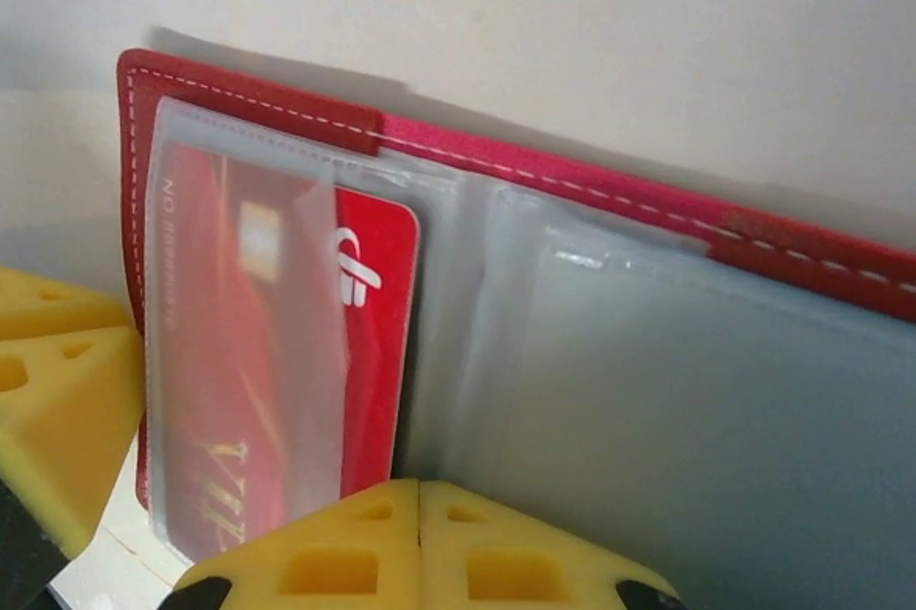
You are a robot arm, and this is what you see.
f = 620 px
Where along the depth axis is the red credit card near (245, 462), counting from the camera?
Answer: roughly 10.9 cm
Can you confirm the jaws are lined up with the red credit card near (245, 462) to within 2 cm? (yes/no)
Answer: no
